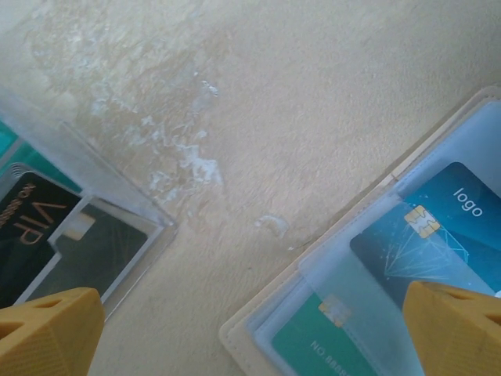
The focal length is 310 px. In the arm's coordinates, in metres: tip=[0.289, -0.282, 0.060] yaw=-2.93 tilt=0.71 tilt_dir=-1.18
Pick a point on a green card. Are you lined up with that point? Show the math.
Green card: at (328, 345)
Spot straight below the gripper: (264, 286)
Error right in the image ~ 0.026 m
Error up in the image ~ -0.021 m
Image right, in the arm's axes = (cos(yaw), sin(yaw)) = (cos(-2.93), sin(-2.93)) = (-0.978, -0.210)
Image up, in the arm's axes = (-sin(yaw), cos(yaw)) = (0.210, -0.978)
Move = error right * image right + error up * image up = 0.026 * (-0.978, -0.210) + (-0.021) * (0.210, -0.978) = (-0.030, 0.015) m
New position = tip + move = (0.289, -0.282) + (-0.030, 0.015) = (0.259, -0.267) m
Length of the move = sqrt((-0.030)**2 + 0.015**2) = 0.034 m
Lined up (within 0.02 m)? 0.034 >= 0.02, so no
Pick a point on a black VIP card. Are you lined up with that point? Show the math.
Black VIP card: at (40, 227)
Spot straight below the gripper: (264, 286)
Error right in the image ~ -0.081 m
Error up in the image ~ 0.023 m
Image right, in the arm's axes = (cos(yaw), sin(yaw)) = (cos(-2.93), sin(-2.93)) = (-0.978, -0.210)
Image up, in the arm's axes = (-sin(yaw), cos(yaw)) = (0.210, -0.978)
Move = error right * image right + error up * image up = -0.081 * (-0.978, -0.210) + 0.023 * (0.210, -0.978) = (0.084, -0.005) m
New position = tip + move = (0.289, -0.282) + (0.084, -0.005) = (0.373, -0.287) m
Length of the move = sqrt(0.084**2 + (-0.005)**2) = 0.084 m
Lined up (within 0.02 m)? 0.084 >= 0.02, so no
